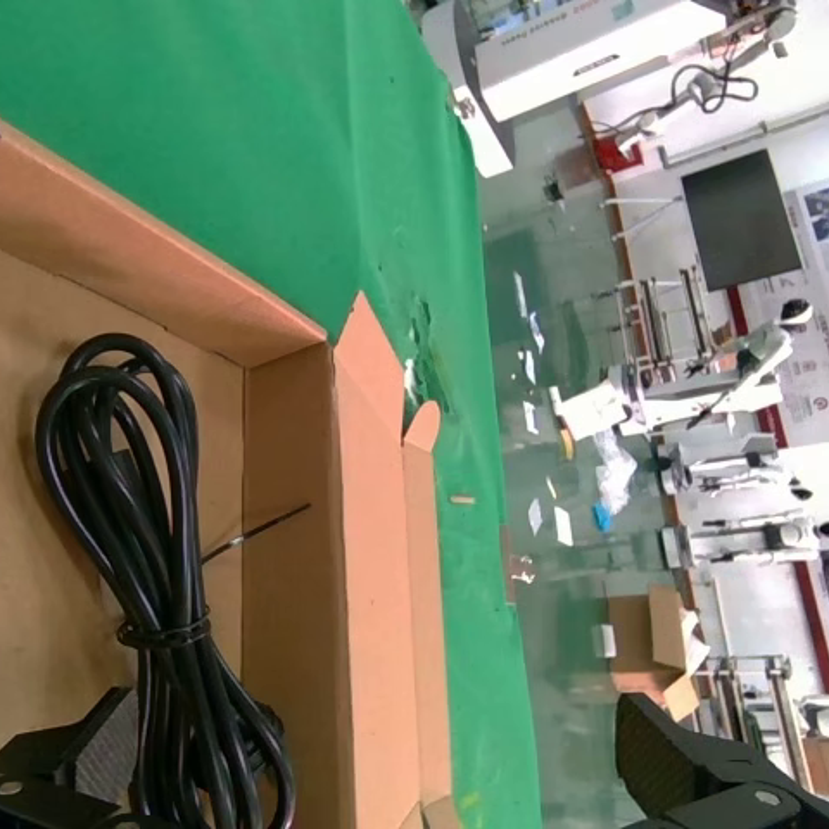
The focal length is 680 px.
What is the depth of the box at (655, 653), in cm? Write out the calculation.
True size ≈ 51.7 cm
Endpoints: (616, 655), (706, 652)
Size in pixels = √((706 − 616)² + (655 − 652)²) = 90 px
Depth = focal length × true size / size in pixels = 680 × 51.7 / 90 = 390.6 cm
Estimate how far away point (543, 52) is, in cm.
259.6
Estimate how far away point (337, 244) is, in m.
0.46
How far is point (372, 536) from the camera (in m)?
0.35
